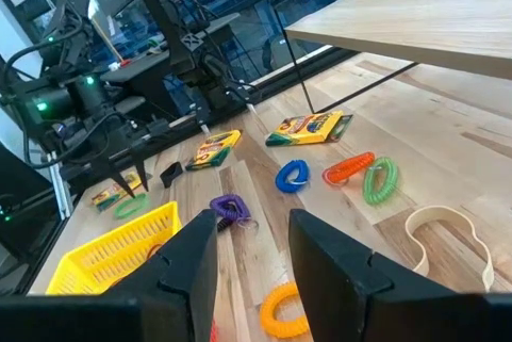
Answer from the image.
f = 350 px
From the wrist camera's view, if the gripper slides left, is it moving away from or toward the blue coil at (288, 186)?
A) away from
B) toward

A

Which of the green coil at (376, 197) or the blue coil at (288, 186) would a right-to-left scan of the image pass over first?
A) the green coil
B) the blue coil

A

